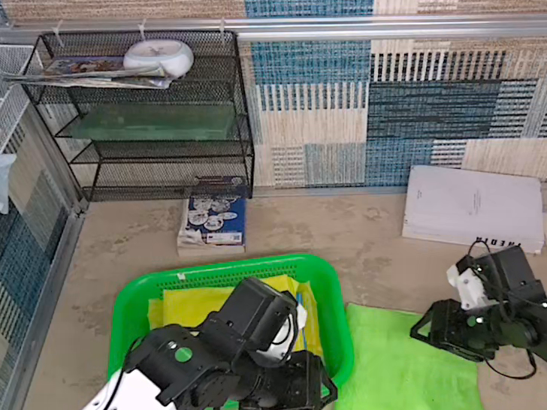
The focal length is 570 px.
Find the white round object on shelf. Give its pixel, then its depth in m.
(173, 58), 0.899 m
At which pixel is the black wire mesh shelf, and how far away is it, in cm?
(167, 113), 108.4 cm
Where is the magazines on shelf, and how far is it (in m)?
(109, 74), 0.807 m
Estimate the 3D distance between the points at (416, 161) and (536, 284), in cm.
55.7
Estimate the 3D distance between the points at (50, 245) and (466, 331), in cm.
86.4
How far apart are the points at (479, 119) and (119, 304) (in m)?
0.77
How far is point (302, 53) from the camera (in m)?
1.02
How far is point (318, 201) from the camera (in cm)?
122.2
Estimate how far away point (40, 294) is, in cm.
112.7
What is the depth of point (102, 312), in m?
1.04
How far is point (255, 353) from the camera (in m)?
0.60
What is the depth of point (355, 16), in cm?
96.2
